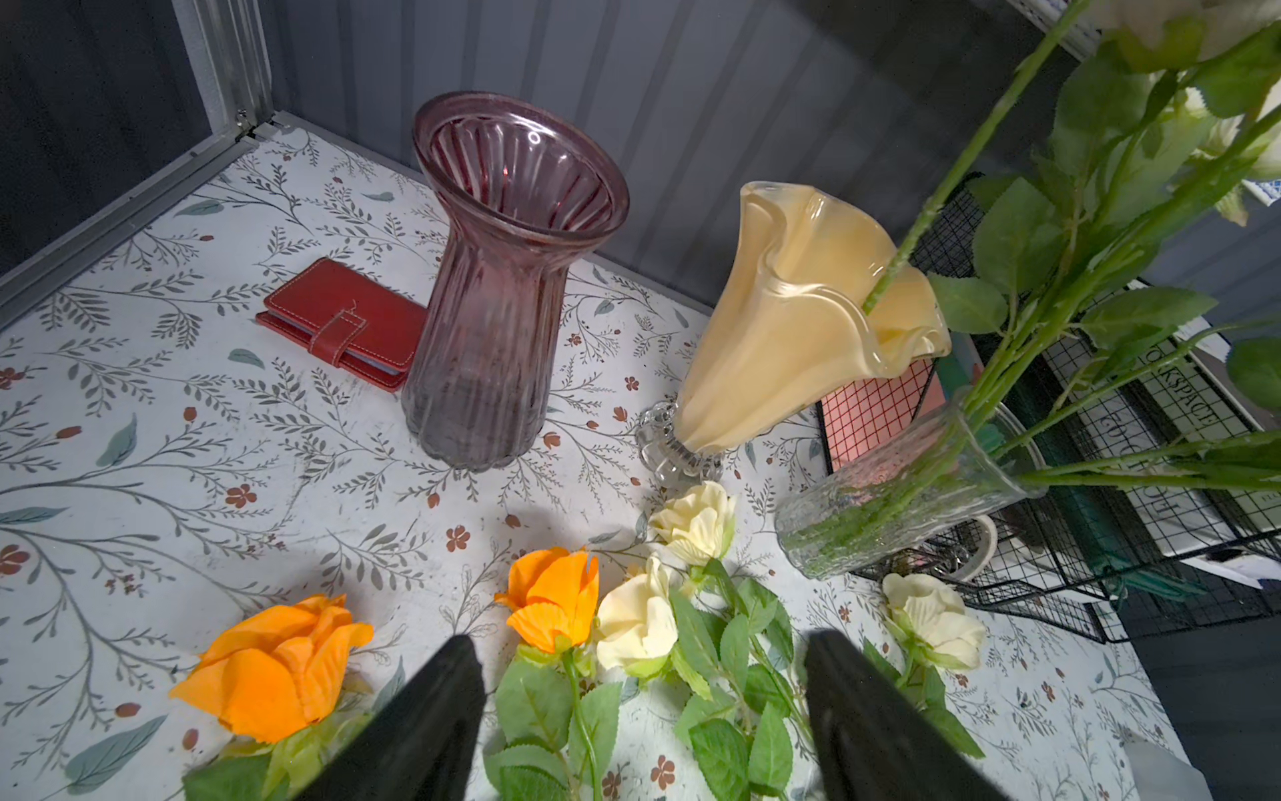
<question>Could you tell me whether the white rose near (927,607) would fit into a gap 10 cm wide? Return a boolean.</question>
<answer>True</answer>
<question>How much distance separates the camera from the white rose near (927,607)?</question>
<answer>About 0.391 m</answer>
